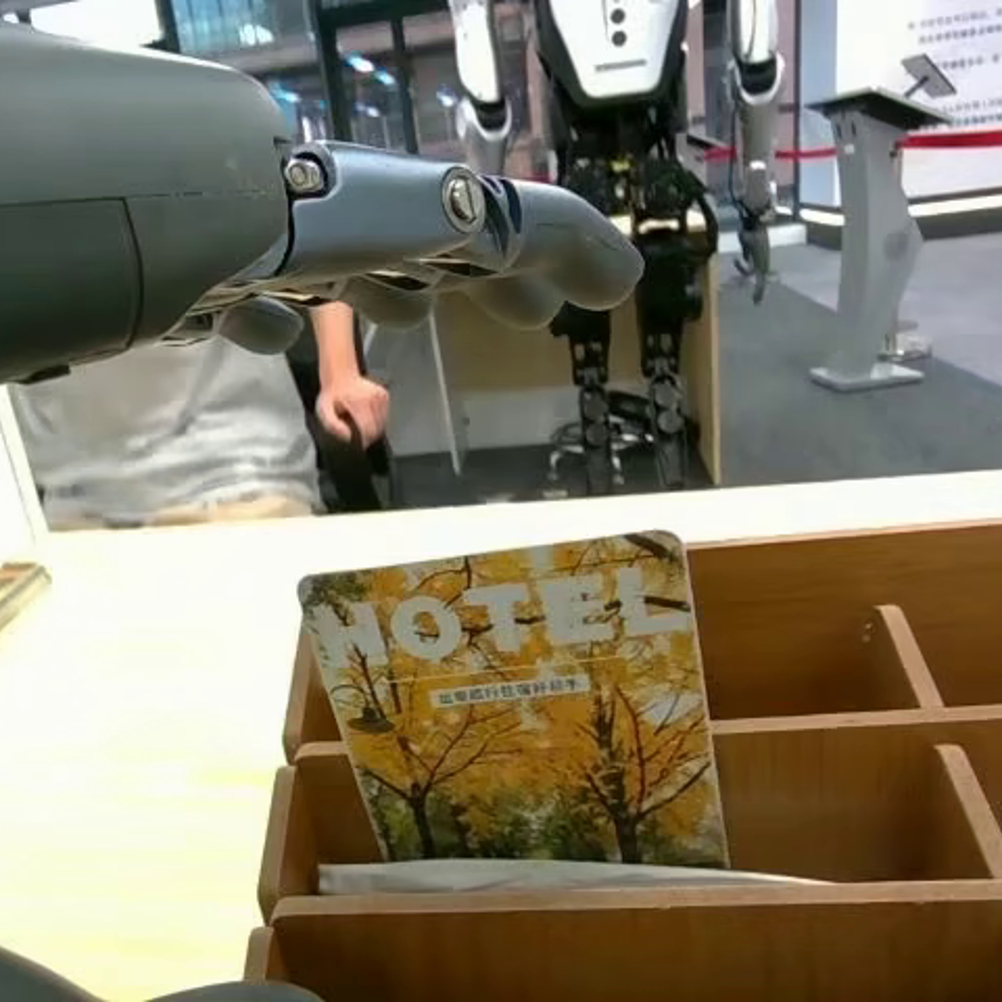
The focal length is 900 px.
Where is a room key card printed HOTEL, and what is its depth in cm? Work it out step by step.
Location: (510, 666)
Endpoints: (347, 743), (705, 697)
Size in pixels = sqrt((705 - 347)**2 + (743 - 697)**2) = 361 px
Physical size ~ 4.9 cm
Depth = focal length * physical size / size in pixels = 900 * 4.9 / 361 = 12.2 cm
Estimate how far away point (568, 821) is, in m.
0.128
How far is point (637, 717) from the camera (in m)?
0.118
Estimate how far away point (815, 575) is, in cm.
14.3
